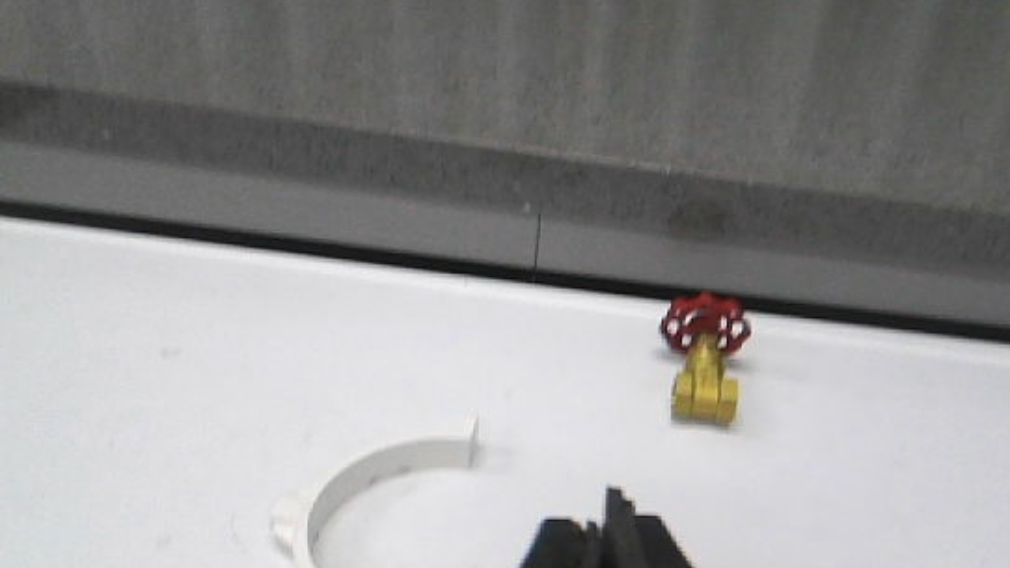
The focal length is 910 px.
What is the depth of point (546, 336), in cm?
55.4
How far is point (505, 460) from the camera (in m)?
0.462
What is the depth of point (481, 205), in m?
0.571
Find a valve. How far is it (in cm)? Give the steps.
Position in the image: (705, 324)
Edge pixels: (693, 418), (710, 292)
Size in the image = √((710 − 693)² + (418 − 292)²) = 127 px
Physical size ≈ 7.3 cm
Distance from the camera = focal length × physical size / size in the image = 910 × 7.3 / 127 = 52.3 cm
